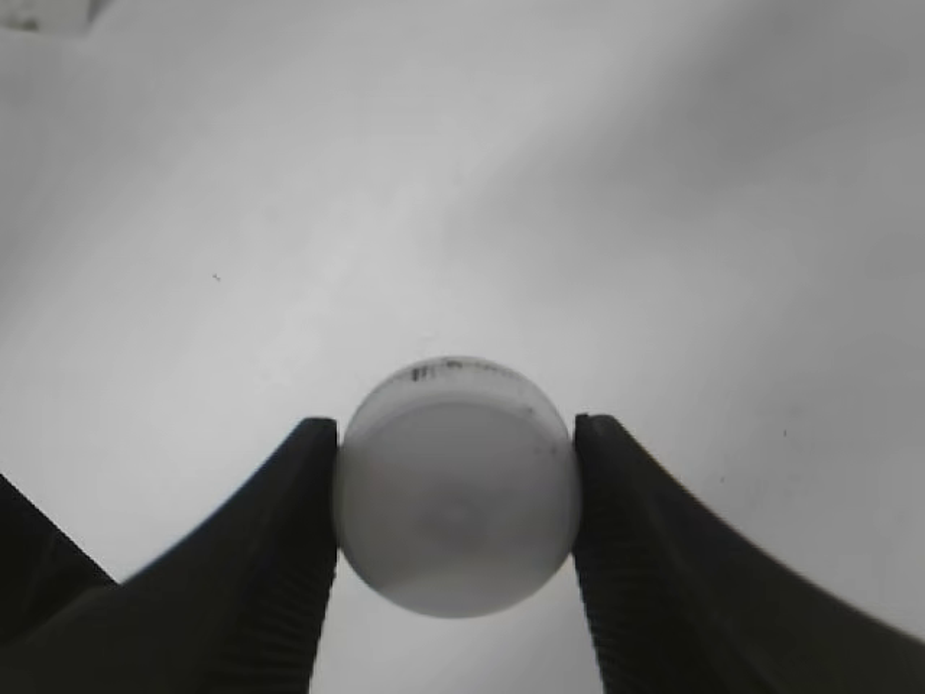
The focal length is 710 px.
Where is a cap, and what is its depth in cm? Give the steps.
Location: (455, 487)
Edge pixels: (457, 357), (457, 618)
Size in pixels = 618 − 357 = 261 px
Real size ≈ 4.5 cm
Depth = focal length × real size / size in pixels = 710 × 4.5 / 261 = 12.2 cm
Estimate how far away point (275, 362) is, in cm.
27.0
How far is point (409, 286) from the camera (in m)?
0.256
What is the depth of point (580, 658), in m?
0.286
